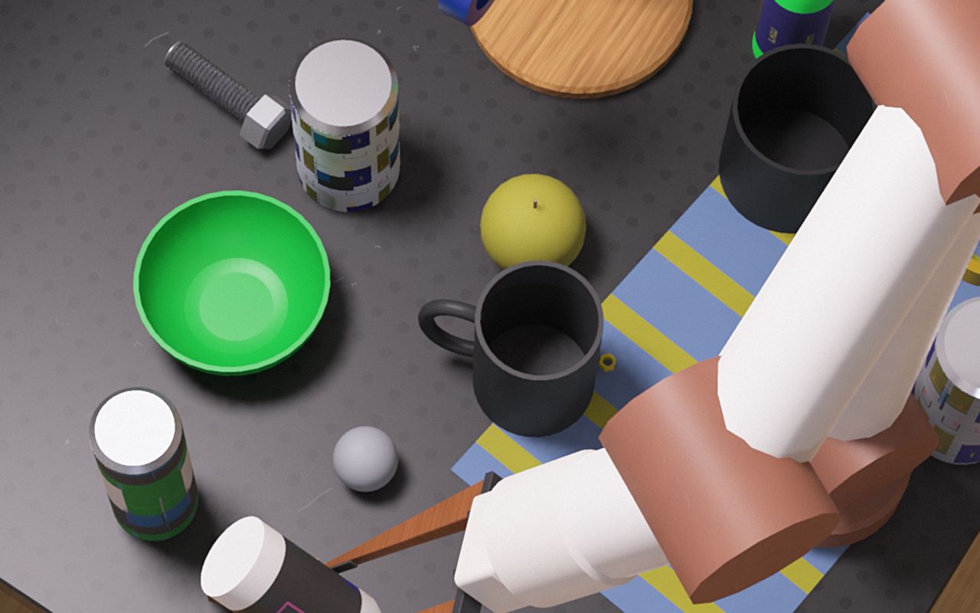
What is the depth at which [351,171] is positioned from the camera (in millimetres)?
1744

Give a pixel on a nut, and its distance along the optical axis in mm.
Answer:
(609,358), 1768 mm

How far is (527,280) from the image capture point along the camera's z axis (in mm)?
1705

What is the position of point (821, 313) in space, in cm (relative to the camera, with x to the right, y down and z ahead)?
(14.7, 0.3, 124.9)

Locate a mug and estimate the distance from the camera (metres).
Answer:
(792, 129), 1.829 metres

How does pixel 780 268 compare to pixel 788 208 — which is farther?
pixel 788 208

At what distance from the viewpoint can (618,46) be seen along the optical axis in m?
1.84

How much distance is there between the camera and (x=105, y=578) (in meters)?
1.71

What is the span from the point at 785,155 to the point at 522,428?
0.843ft

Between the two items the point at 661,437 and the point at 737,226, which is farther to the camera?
the point at 737,226

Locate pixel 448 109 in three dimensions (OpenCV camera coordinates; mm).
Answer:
(-27, -128, 1835)

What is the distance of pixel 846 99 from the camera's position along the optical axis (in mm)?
1788

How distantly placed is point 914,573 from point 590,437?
0.706ft

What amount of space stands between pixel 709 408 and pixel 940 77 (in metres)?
0.18

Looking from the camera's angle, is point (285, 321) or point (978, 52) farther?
point (285, 321)

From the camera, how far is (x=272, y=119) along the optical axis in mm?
1795

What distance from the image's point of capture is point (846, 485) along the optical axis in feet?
5.31

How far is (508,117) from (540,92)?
0.03 metres

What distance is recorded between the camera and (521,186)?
175.2 centimetres
